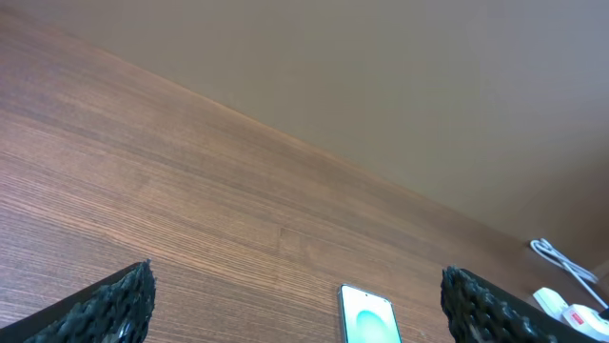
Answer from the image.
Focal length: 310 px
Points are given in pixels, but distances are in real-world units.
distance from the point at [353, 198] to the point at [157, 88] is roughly 38 centimetres
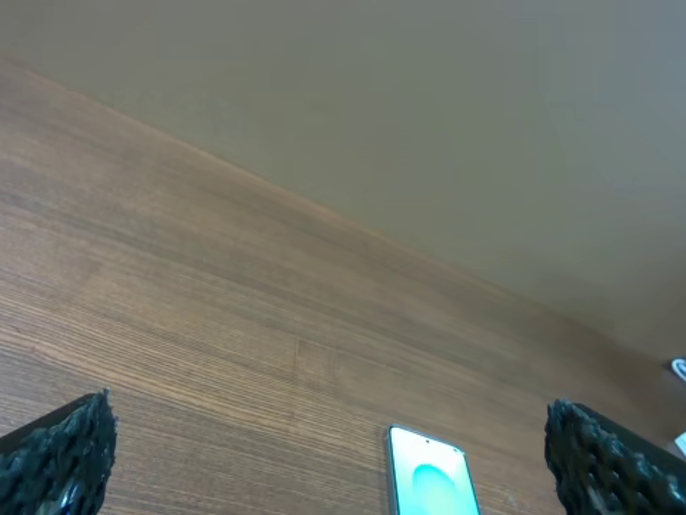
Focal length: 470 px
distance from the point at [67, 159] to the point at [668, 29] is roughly 67 centimetres
